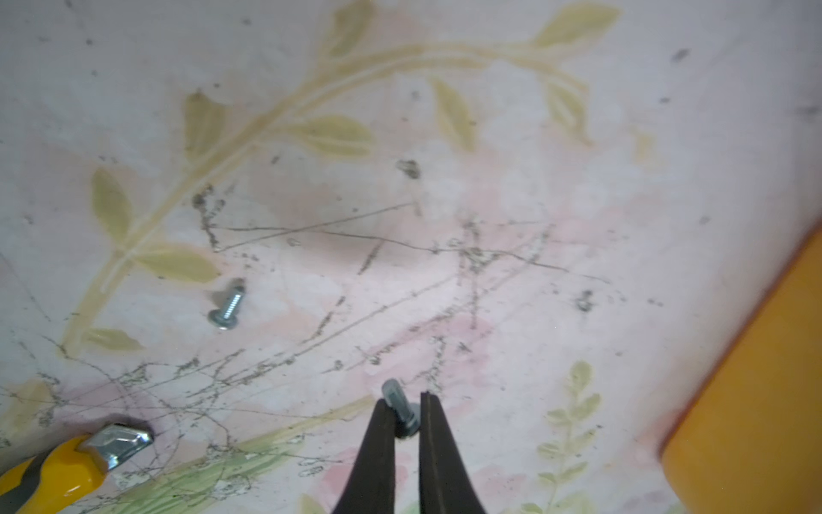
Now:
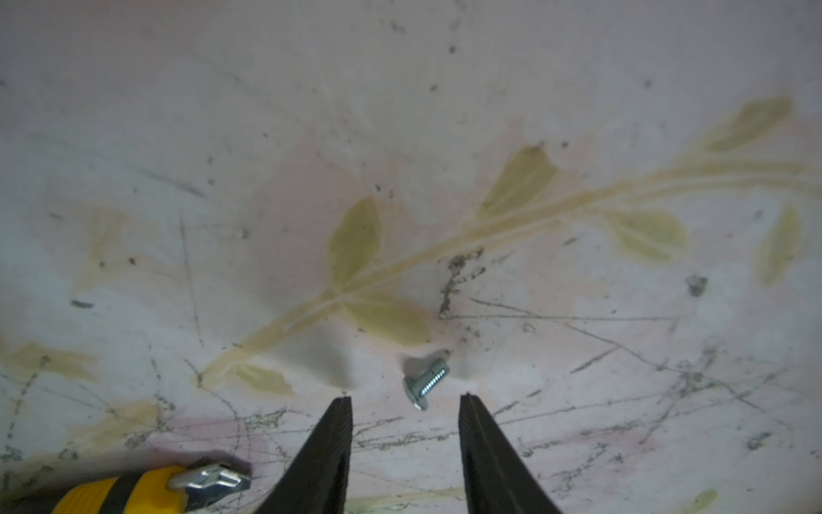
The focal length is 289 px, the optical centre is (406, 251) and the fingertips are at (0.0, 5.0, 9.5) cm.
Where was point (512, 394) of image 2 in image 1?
[322, 306]
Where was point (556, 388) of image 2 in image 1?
[356, 291]
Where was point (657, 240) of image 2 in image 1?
[345, 139]
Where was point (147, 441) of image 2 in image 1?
[54, 417]
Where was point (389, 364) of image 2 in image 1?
[202, 302]
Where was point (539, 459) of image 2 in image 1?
[390, 364]
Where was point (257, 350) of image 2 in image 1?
[93, 314]
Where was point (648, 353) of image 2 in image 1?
[414, 239]
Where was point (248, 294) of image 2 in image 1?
[58, 268]
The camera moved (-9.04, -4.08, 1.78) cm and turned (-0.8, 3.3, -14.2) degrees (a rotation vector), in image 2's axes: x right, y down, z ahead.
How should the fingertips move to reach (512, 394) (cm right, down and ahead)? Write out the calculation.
Match in image 1: (322, 306)
Lens distortion: small
With the camera's turn undone = (322, 306) rotated by (0.8, -3.3, 14.2) degrees = (293, 278)
Parallax in x = 293 - 512 = -219 px
Pixels from centre = 293 - 406 = -113 px
Depth = (focal length * move right - pixels from centre * move ahead) / parallax = (289 * (-9.04) - (-113) * 1.78) / (-219) = (-2612.56 - (-201.14)) / (-219) = -2411.42 / (-219) = 11.0 cm
Right of the camera ~ 4.1 cm
Down from the camera ~ 5.1 cm
From the fingertips = (right, down, depth) - fingertips = (4.1, 5.1, 11.0) - (0.0, 5.0, 9.5) = (4.1, 0.1, 1.5) cm
Is that point where the fingertips would close? maybe
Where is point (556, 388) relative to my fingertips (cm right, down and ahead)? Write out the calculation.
Match in image 1: (356, 291)
Lens distortion: small
With the camera's turn undone = (356, 291) rotated by (0.8, -3.3, 14.2) degrees = (331, 272)
Parallax in x = 331 - 556 = -225 px
Pixels from centre = 331 - 406 = -75 px
Depth = (focal length * move right - pixels from centre * move ahead) / parallax = (289 * (-9.04) - (-75) * 1.78) / (-225) = (-2612.56 - (-133.5)) / (-225) = -2479.06 / (-225) = 11.0 cm
Right of the camera ~ 5.7 cm
Down from the camera ~ 4.9 cm
From the fingertips = (right, down, depth) - fingertips = (5.7, 4.9, 11.0) - (0.0, 5.0, 9.5) = (5.7, -0.1, 1.5) cm
Is that point where the fingertips would close? no
